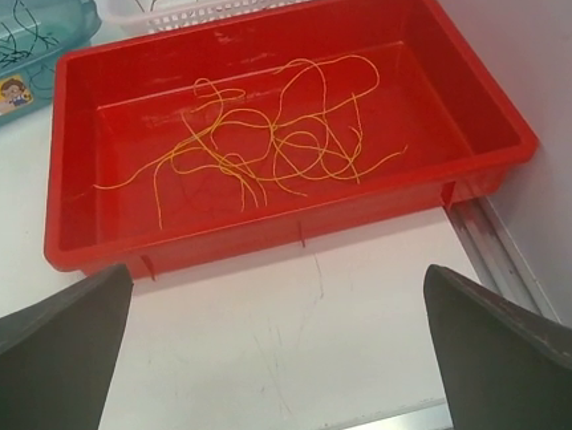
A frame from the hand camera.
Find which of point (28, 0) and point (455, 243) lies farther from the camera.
Point (28, 0)
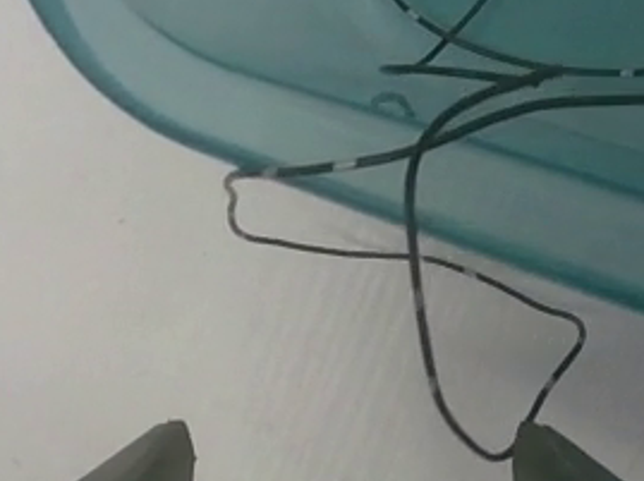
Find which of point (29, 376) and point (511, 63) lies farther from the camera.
Point (29, 376)
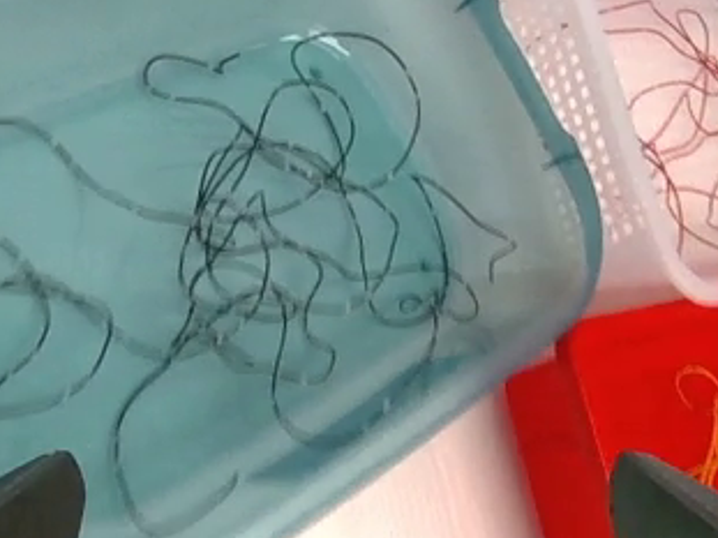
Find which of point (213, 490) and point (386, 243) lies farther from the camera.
Point (386, 243)
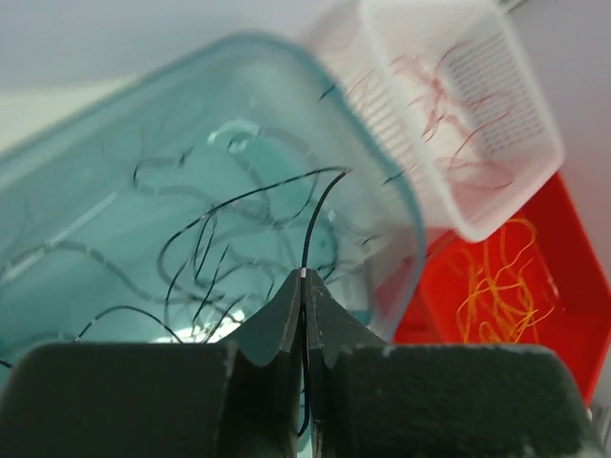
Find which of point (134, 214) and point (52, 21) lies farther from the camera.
Point (134, 214)
